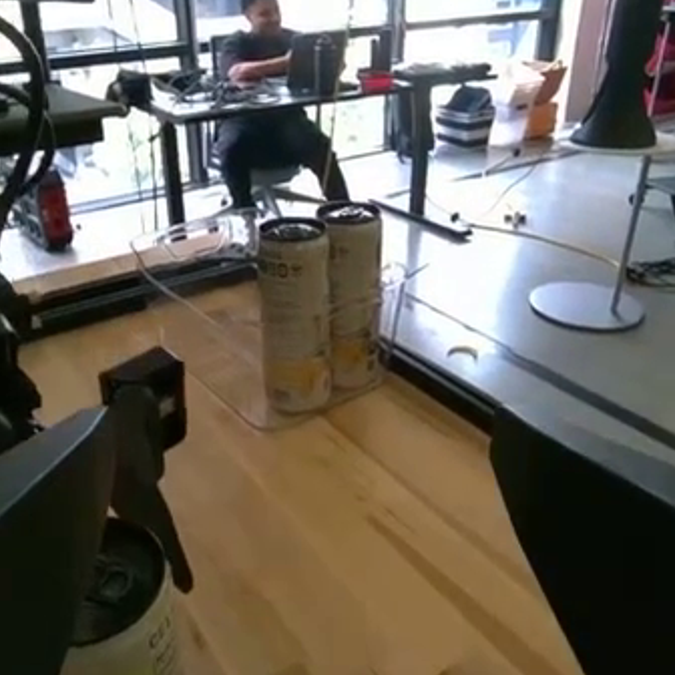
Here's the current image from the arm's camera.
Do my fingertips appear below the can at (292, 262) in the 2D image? yes
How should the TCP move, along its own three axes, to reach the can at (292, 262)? right: 2.1 centimetres, down: 7.7 centimetres, forward: 38.0 centimetres
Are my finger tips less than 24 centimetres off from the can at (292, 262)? no
